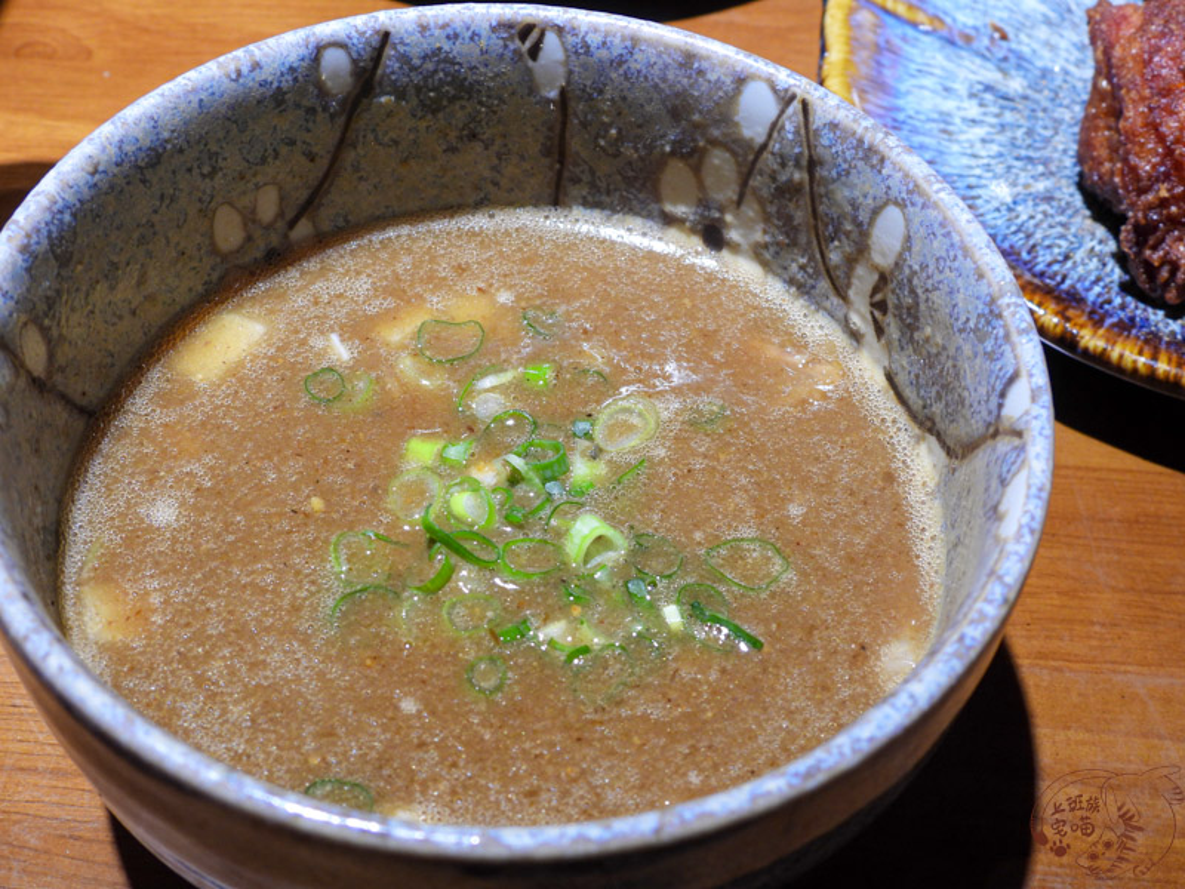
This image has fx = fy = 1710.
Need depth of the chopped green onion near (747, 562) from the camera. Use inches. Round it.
about 9 in
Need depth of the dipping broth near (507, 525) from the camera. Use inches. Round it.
about 9 in
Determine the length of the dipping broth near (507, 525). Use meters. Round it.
about 0.11 m
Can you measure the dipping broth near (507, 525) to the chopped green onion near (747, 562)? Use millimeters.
about 31 mm
